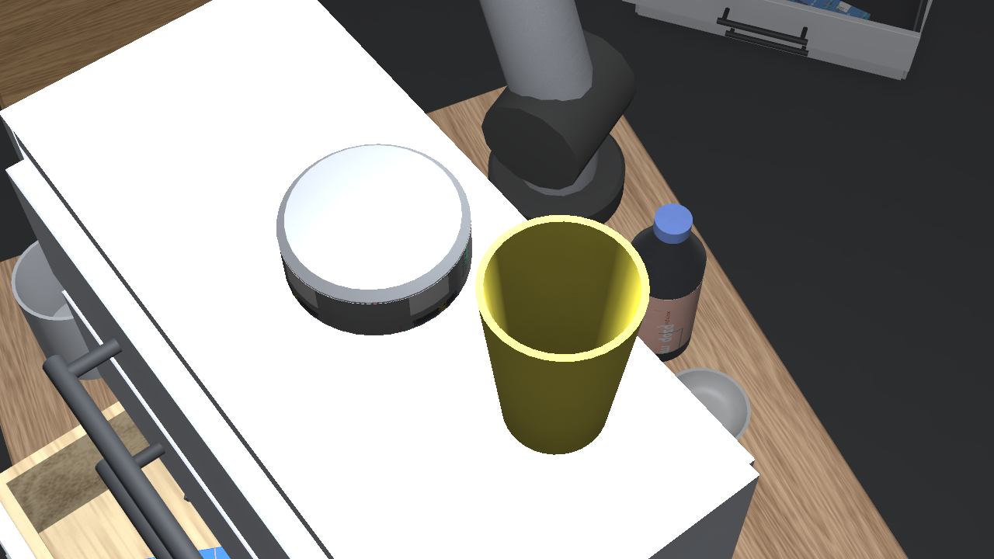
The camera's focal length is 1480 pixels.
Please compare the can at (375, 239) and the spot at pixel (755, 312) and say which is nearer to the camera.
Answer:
The can at (375, 239) is closer.
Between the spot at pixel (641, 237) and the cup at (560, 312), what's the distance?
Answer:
The distance is about 2.0 ft.
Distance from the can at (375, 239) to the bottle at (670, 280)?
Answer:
Close to 1.9 ft.
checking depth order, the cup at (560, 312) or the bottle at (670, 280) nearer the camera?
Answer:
That would be the cup.
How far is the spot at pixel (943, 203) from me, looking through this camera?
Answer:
It's roughly 8.3 ft from the lens.
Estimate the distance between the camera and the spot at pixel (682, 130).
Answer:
Close to 8.6 ft.
